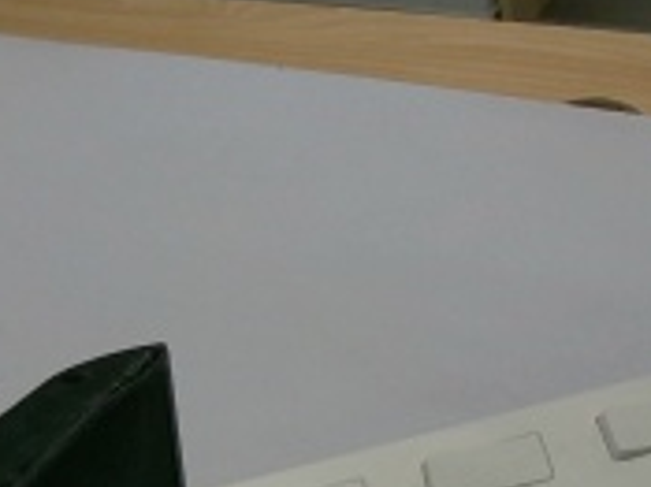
i need the depth for the spot at pixel (x=604, y=236)
Give it in millimetres. Reply in plain English.
=> It's 267 mm away.
Tell me the distance from the viewpoint to the spot at pixel (x=295, y=128). Give it in millimetres. Reply in plain English.
=> That's 365 mm.
Is it the case that the spot at pixel (x=102, y=351) is closer to the camera than the spot at pixel (x=567, y=459)?
=> Nope.
how far past the spot at pixel (x=407, y=362) is the spot at pixel (x=329, y=169), depth-wise
Give it in millimetres. Reply in plain English.
=> Depth difference is 87 mm.
If I drew a straight line from the spot at pixel (x=604, y=236) to the spot at pixel (x=295, y=128), how long would it be, in millimetres? Reply in plain English.
=> Estimated: 151 mm.
Say the depth of the spot at pixel (x=403, y=407). Give it in millimetres. Reply in plain English.
=> Maybe 235 mm.
Say how far the spot at pixel (x=407, y=362) is from the spot at pixel (x=403, y=407). Give it in millimetres. Reply in plain English.
=> Estimated: 17 mm.
